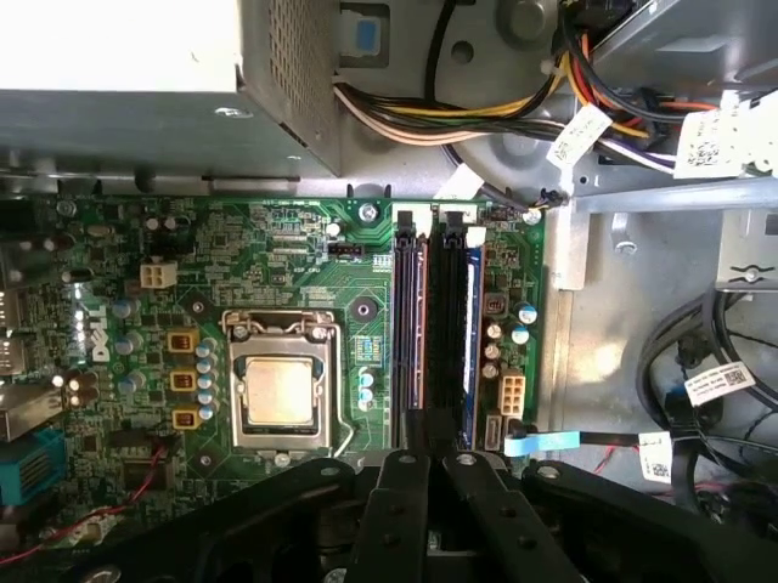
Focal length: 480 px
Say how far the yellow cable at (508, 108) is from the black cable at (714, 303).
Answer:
Roughly 125 millimeters.
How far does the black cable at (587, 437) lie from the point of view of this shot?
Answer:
Roughly 220 millimeters.
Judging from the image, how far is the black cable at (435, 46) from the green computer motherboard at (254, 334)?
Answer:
Roughly 150 millimeters.
